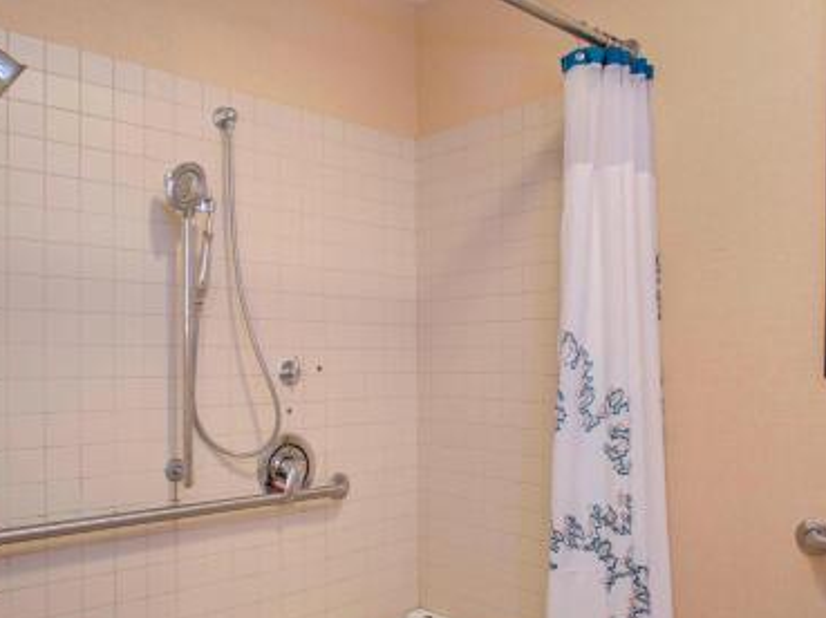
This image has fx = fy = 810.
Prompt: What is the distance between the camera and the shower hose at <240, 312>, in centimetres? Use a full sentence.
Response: The shower hose at <240, 312> is at a depth of 208.9 centimetres.

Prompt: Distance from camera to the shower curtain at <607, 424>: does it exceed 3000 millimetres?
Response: no

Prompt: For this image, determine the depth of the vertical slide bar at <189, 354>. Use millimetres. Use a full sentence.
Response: In this image, the depth of the vertical slide bar at <189, 354> is roughly 1927 millimetres.

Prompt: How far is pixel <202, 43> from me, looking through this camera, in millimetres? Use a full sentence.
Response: Pixel <202, 43> lies at roughly 2018 millimetres from the camera.

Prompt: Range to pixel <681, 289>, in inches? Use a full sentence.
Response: Along the camera's viewing axis, pixel <681, 289> is 74.3 inches out.

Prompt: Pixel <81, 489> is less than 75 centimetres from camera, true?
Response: no

